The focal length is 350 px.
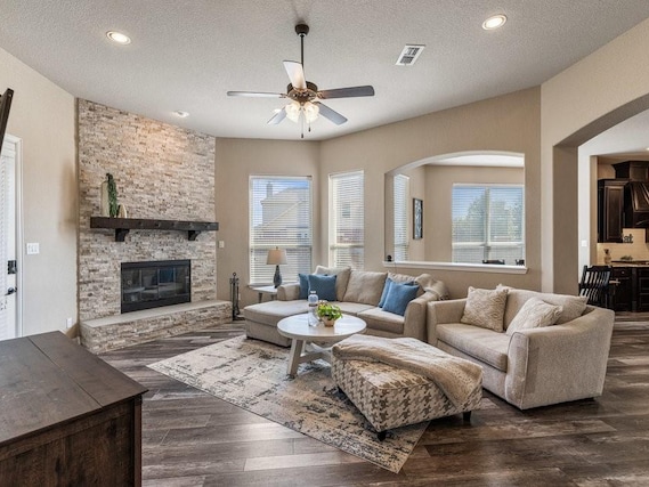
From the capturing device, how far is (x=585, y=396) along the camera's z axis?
2.88m

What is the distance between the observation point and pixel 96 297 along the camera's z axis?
4.60 m

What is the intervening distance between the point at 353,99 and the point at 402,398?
138 inches

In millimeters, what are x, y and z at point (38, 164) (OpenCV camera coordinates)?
(-3147, -866, 3790)

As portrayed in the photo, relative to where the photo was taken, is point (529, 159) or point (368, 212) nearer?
point (529, 159)

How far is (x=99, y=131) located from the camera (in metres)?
4.62

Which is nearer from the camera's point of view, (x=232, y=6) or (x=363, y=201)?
(x=232, y=6)

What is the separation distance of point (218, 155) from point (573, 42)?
5.01m

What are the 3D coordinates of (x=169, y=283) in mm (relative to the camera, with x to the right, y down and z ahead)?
(-2443, 628, 5434)

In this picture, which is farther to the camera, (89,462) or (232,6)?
(232,6)

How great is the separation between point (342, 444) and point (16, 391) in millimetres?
1860

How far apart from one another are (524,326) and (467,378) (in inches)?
35.9

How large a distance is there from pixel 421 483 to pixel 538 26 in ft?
11.6

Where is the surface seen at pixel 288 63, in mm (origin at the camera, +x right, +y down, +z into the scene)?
(-265, -1308, 2503)

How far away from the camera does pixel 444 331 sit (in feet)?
11.9

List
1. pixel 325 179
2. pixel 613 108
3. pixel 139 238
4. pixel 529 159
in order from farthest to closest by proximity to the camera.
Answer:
pixel 325 179 → pixel 139 238 → pixel 529 159 → pixel 613 108

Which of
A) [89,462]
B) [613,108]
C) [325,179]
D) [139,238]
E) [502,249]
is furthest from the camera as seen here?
[502,249]

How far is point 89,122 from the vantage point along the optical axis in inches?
177

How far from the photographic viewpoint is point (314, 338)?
10.5ft

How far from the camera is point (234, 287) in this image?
592cm

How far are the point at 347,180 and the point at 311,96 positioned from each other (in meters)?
3.15

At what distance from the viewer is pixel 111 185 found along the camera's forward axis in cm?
456

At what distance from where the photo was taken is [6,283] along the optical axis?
3386 mm
